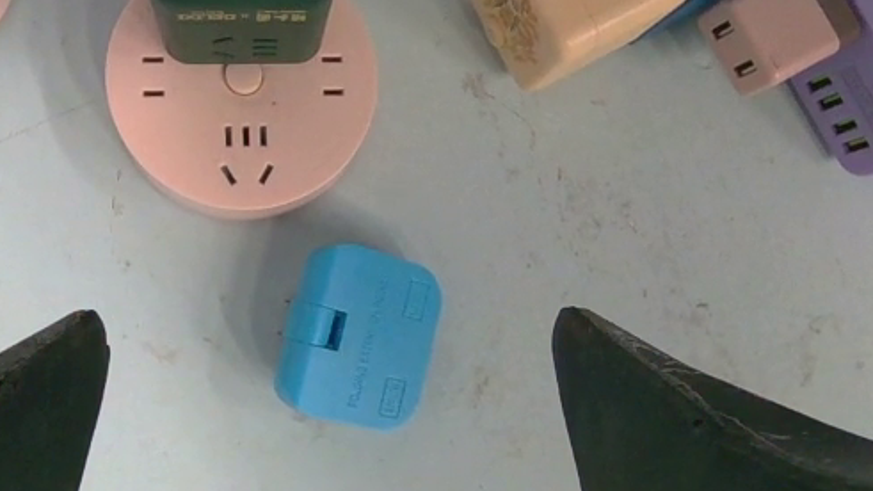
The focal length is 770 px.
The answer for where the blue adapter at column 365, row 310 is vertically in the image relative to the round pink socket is down.
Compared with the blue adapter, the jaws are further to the left in the image.
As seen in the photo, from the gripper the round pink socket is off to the left.
